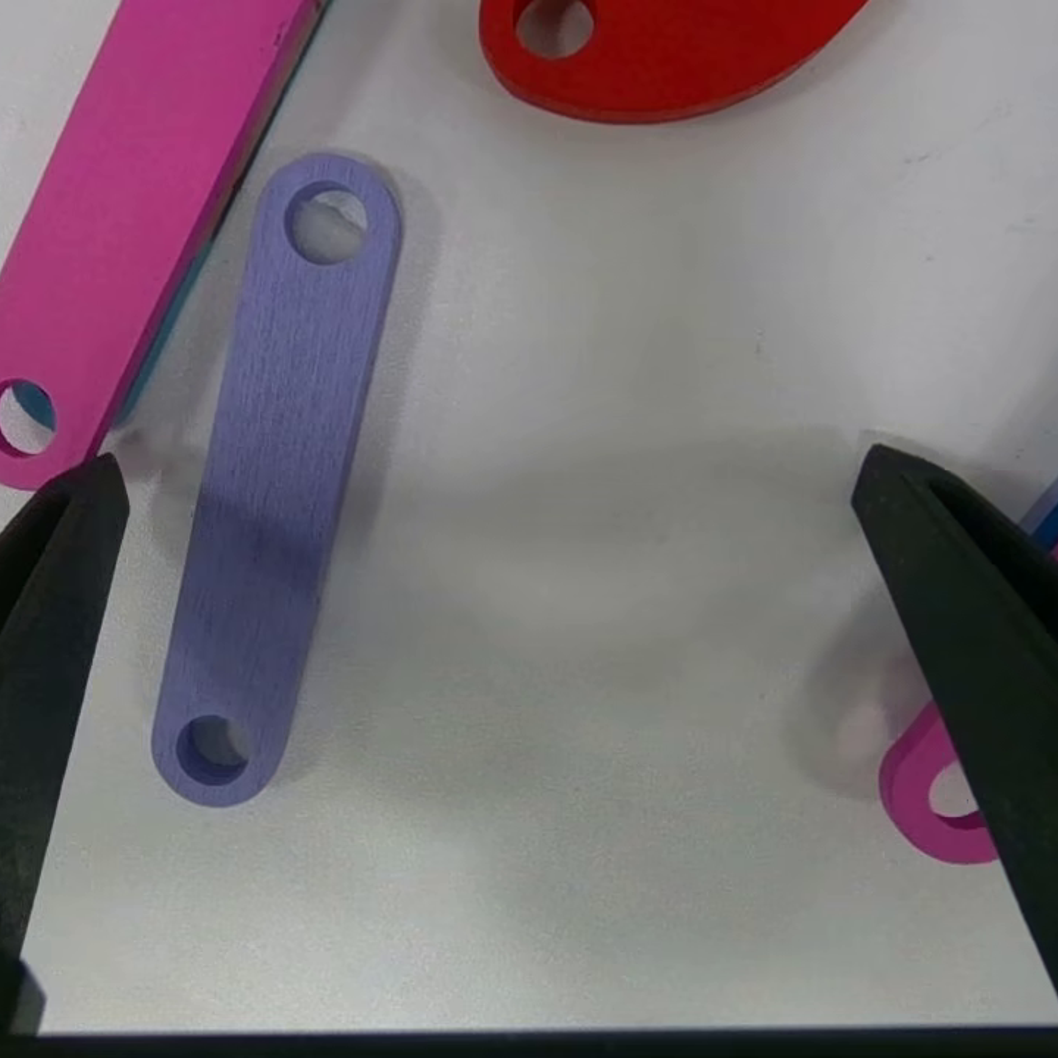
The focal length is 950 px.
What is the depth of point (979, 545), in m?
0.099
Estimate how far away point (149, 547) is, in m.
0.134
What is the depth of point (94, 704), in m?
0.137
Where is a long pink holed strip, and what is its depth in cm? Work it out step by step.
Pixel: (196, 60)
Endpoints: (41, 181), (193, 258)
Apparent size = sqrt((193 - 41)**2 + (258 - 181)**2) = 170 px
Real size ~ 2.0 cm
Distance = focal length * real size / apparent size = 950 * 2.0 / 170 = 11.2 cm
